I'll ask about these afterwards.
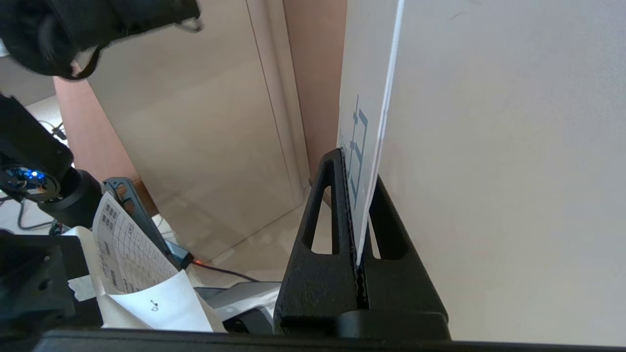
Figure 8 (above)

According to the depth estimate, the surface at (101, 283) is 27.3 cm from the camera.
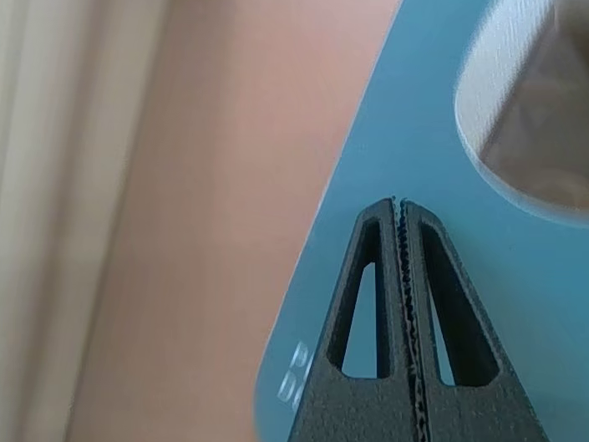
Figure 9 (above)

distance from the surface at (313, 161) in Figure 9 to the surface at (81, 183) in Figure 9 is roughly 16.0 cm
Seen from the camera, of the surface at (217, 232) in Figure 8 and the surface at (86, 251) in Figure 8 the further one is the surface at (217, 232) in Figure 8.
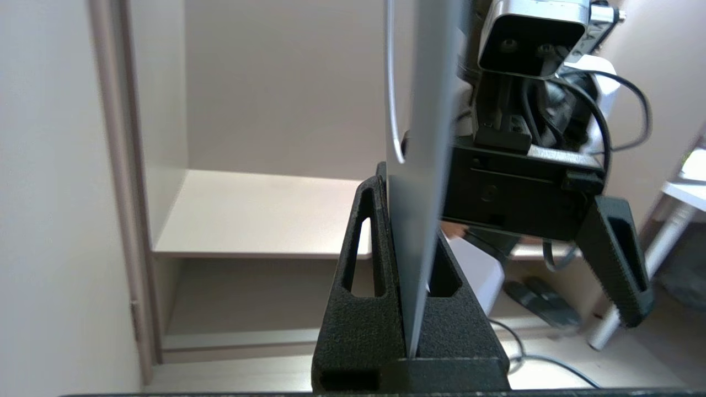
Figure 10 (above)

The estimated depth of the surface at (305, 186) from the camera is 117.9 cm.
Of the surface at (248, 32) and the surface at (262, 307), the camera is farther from the surface at (262, 307).
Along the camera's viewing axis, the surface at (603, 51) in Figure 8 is 25.6 cm out.
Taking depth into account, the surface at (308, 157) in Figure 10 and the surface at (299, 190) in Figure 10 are 11.6 cm apart.
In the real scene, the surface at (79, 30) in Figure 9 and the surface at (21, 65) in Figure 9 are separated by 3.1 cm, point to point.
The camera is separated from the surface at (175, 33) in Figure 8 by 55.5 cm.
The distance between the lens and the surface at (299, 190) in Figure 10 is 115.1 cm.
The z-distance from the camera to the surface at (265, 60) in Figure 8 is 64.6 cm.
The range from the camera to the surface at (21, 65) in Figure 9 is 26.3 cm.
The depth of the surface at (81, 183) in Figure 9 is 32.3 cm.
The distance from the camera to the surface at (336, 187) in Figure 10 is 121.8 cm.
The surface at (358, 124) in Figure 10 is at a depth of 115.8 cm.
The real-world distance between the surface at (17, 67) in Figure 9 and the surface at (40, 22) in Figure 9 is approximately 2.3 cm.
